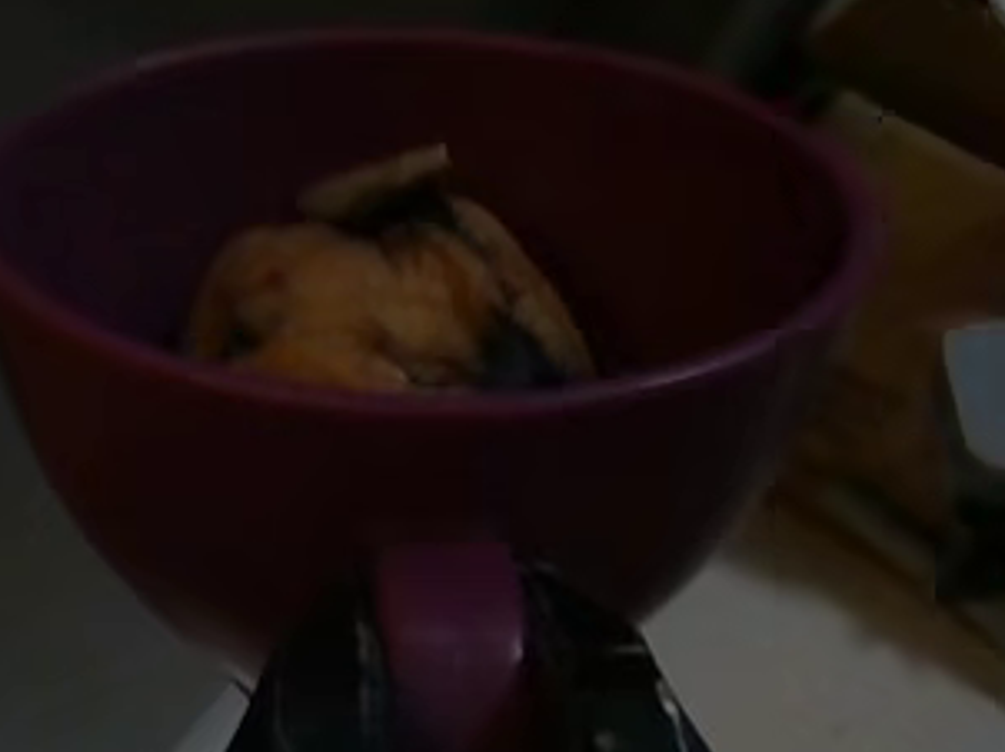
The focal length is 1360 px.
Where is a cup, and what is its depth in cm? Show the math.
Location: (414, 321)
Endpoints: (57, 104), (728, 531)
Apparent size = sqrt((728 - 57)^2 + (531 - 104)^2) = 795 px
Actual size ≈ 7.9 cm
Depth = focal length * actual size / apparent size = 1360 * 7.9 / 795 = 13.5 cm
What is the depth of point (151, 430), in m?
0.11
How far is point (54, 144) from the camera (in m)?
0.14
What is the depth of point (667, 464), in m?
0.11
